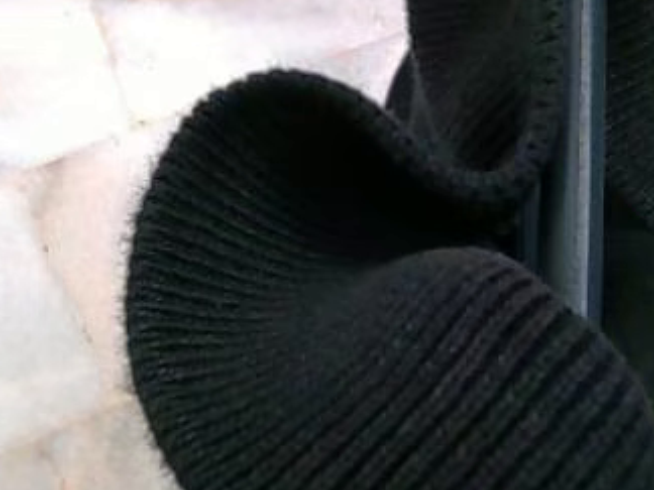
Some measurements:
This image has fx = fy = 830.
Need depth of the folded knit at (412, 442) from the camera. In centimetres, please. 5.5 centimetres.
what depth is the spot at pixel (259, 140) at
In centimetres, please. 6.5 centimetres.
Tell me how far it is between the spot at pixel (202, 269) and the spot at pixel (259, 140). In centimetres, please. 1.1 centimetres.
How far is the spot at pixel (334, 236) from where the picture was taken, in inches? 2.7 inches.
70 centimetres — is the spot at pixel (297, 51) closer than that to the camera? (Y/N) N.
